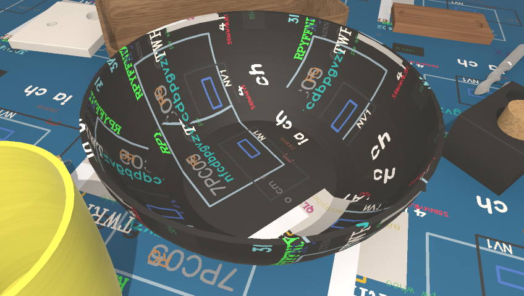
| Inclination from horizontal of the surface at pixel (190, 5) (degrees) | 90 |
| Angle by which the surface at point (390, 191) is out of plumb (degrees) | 28 |
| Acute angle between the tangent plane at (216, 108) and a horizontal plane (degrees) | 46 |
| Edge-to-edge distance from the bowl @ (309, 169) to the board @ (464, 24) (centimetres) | 19.9 |
